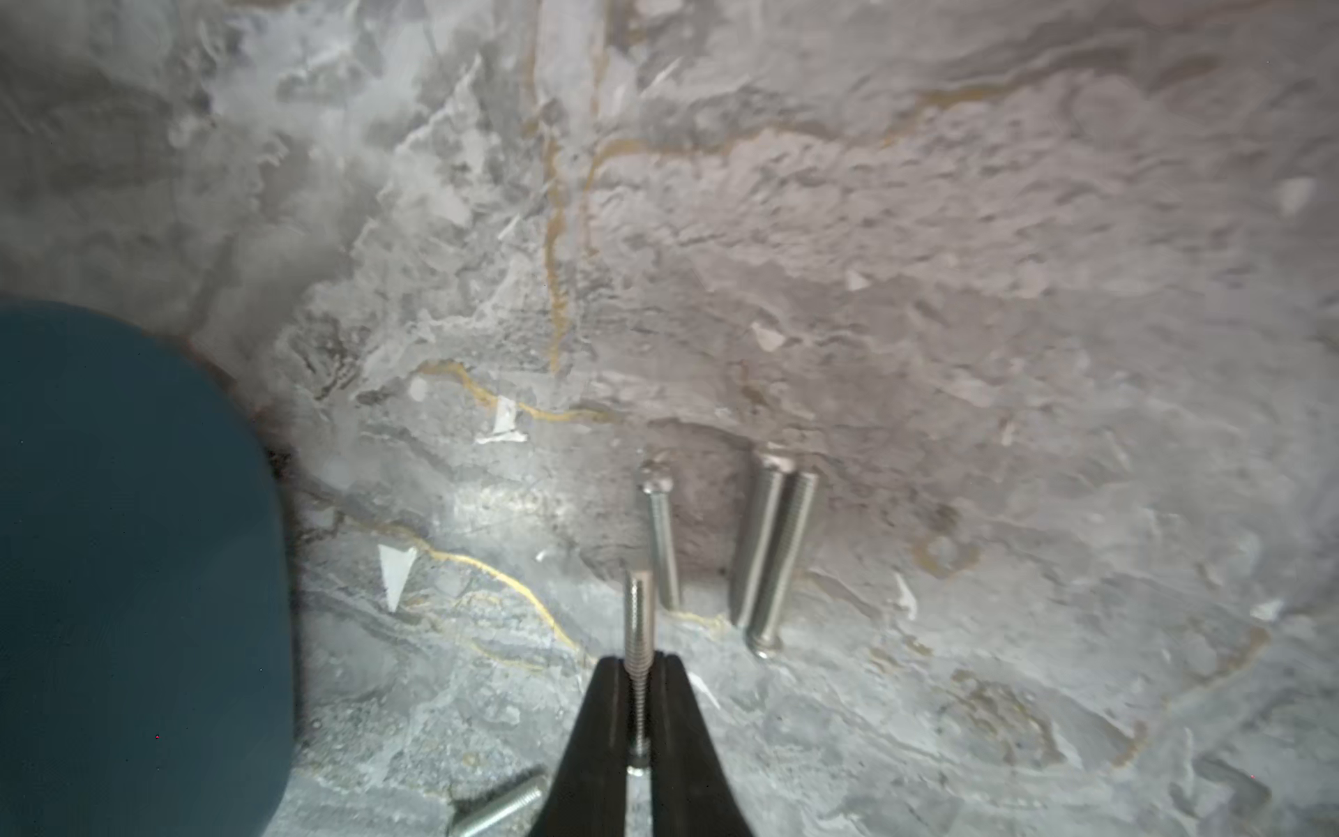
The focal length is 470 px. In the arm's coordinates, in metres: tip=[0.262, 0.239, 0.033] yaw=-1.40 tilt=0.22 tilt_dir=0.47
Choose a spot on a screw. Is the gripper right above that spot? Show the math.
Screw: at (760, 637)
Where the gripper would land: (654, 613)
Gap right in the picture ≈ 0.025 m
Gap up in the picture ≈ 0.000 m
Picture right, in the arm's axes = (cos(yaw), sin(yaw)) = (cos(-1.40), sin(-1.40)) = (0.170, -0.985)
Picture up, in the arm's axes = (-sin(yaw), cos(yaw)) = (0.985, 0.170)
Move = gap right * picture right + gap up * picture up = 0.025 * (0.170, -0.985) + 0.000 * (0.985, 0.170) = (0.004, -0.025) m
Target = tip + move = (0.262, 0.239) + (0.004, -0.025) = (0.266, 0.214) m
Distance to move = sqrt(0.004^2 + (-0.025)^2) = 0.025 m
Lined up (within 0.02 m)? 0.025 >= 0.02, so no
